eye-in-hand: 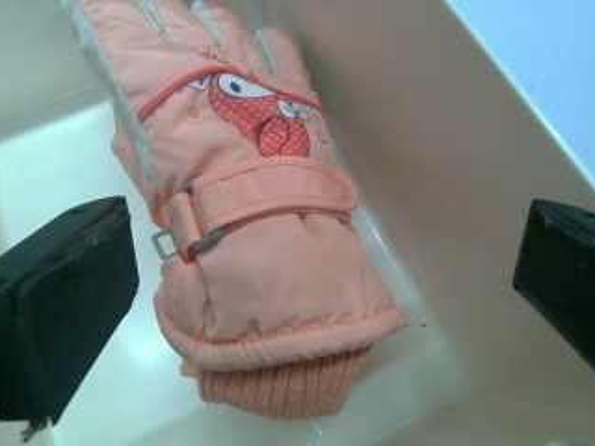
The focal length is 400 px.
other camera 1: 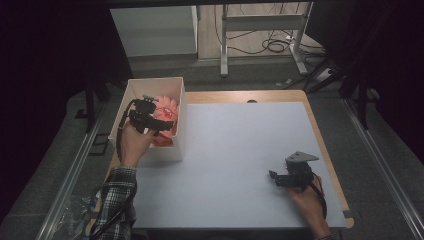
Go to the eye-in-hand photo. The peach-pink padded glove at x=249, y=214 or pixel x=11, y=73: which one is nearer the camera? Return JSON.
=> {"answer": "peach-pink padded glove at x=249, y=214"}
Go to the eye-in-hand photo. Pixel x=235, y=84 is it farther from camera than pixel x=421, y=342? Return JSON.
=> {"answer": false}
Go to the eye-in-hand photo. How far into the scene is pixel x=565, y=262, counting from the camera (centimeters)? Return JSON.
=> {"answer_cm": 7.7}
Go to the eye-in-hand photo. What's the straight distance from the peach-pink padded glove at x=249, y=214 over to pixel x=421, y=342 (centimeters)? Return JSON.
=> {"answer_cm": 13.5}
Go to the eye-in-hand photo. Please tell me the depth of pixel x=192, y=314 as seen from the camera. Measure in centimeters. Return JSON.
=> {"answer_cm": 13.2}
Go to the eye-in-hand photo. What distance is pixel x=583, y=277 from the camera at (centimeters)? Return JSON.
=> {"answer_cm": 7.4}
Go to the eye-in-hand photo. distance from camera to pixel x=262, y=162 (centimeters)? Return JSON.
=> {"answer_cm": 14.1}
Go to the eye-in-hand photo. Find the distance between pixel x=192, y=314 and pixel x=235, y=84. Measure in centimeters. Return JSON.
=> {"answer_cm": 8.9}
